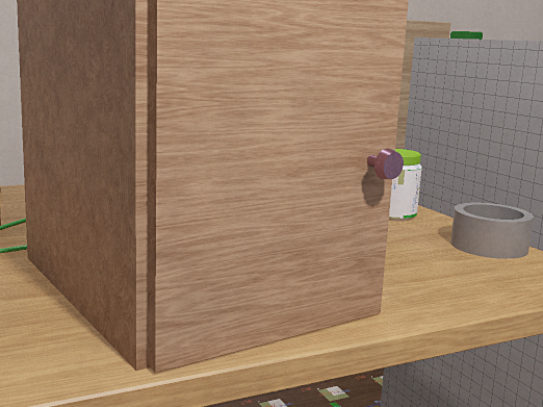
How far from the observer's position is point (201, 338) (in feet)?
1.754

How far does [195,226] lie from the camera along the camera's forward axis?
507mm

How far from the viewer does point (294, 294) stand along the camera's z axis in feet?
1.909

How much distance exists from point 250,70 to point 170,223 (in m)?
0.130

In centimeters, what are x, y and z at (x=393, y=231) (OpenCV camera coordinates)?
(17.1, 3.9, 94.3)

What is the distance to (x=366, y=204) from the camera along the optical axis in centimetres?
60.8

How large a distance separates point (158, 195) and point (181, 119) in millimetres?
57

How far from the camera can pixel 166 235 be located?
0.495m

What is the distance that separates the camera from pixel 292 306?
0.584 metres

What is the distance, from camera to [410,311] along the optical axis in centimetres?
66.7

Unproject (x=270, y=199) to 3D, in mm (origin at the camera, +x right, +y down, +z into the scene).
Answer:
(0, -3, 543)

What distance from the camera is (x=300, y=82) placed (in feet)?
1.752

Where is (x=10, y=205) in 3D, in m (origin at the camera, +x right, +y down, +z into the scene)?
(-0.387, 0.003, 0.982)

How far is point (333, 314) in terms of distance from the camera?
0.615 meters
